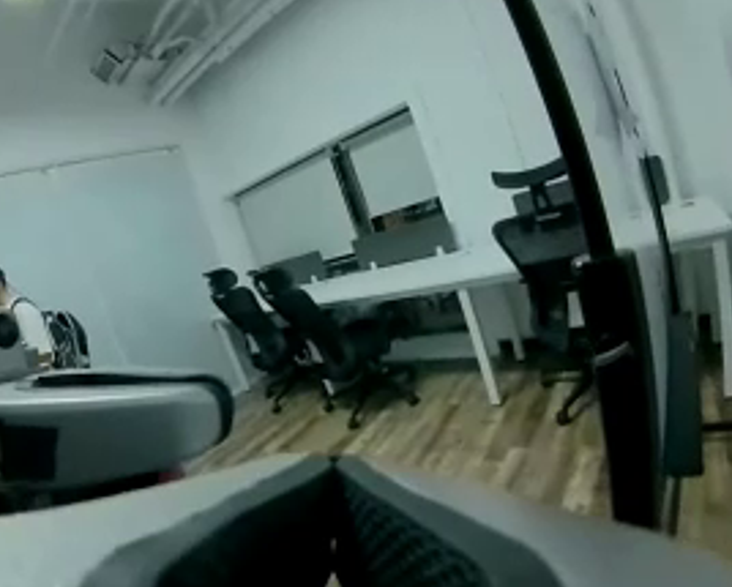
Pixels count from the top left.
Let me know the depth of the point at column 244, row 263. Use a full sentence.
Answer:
Seen from the camera, the point at column 244, row 263 lies at a depth of 436.1 centimetres.
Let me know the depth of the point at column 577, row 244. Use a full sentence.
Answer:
Seen from the camera, the point at column 577, row 244 lies at a depth of 161.5 centimetres.
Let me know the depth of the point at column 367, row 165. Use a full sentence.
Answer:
Seen from the camera, the point at column 367, row 165 lies at a depth of 332.9 centimetres.
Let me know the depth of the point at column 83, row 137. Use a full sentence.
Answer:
Seen from the camera, the point at column 83, row 137 lies at a depth of 312.9 centimetres.
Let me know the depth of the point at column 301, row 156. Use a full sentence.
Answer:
Seen from the camera, the point at column 301, row 156 lies at a depth of 349.5 centimetres.
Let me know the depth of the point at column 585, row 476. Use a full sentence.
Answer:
Seen from the camera, the point at column 585, row 476 lies at a depth of 157.2 centimetres.
